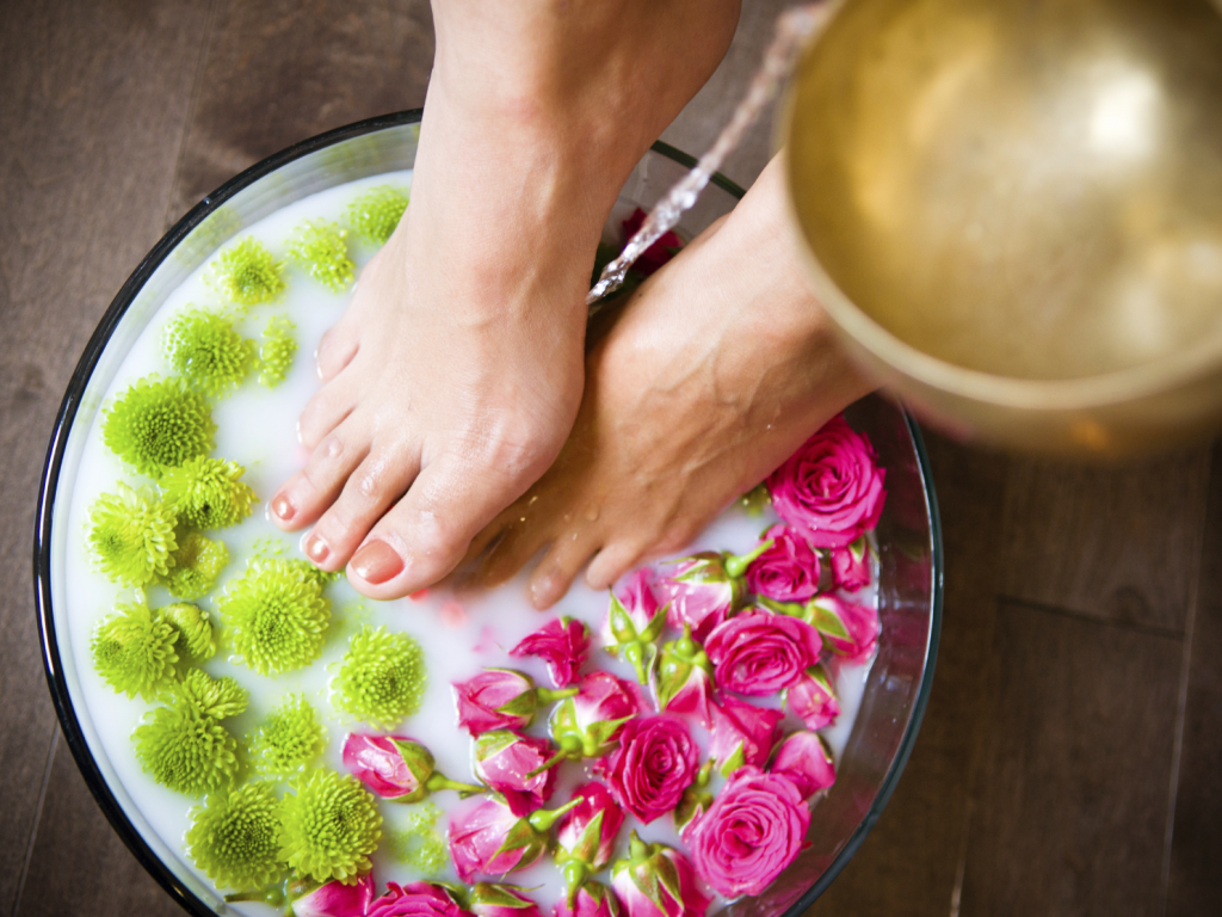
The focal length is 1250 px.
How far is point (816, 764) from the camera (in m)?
0.49
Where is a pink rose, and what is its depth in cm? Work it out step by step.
Pixel: (829, 487)
Edge pixels: (815, 547), (844, 418)
Span in the image = √((844 − 815)² + (547 − 418)²) = 132 px
Actual span ≈ 5.3 cm
Depth = focal length × actual span ÷ span in the image = 1250 × 5.3 ÷ 132 = 50.2 cm
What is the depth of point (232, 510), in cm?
46.9
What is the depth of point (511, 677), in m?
0.47
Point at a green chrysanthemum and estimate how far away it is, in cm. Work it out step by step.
Pixel: (275, 616)
Edge pixels: (258, 560), (292, 668)
Span in the image = √((292 − 258)² + (668 − 560)²) = 113 px
Actual span ≈ 4.2 cm
Depth = focal length × actual span ÷ span in the image = 1250 × 4.2 ÷ 113 = 46.5 cm
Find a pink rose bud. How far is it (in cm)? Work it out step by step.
Pixel: (397, 768)
Edge pixels: (344, 749), (481, 792)
Span in the image = √((481 − 344)² + (792 − 749)²) = 144 px
Actual span ≈ 5.3 cm
Depth = focal length × actual span ÷ span in the image = 1250 × 5.3 ÷ 144 = 46.0 cm
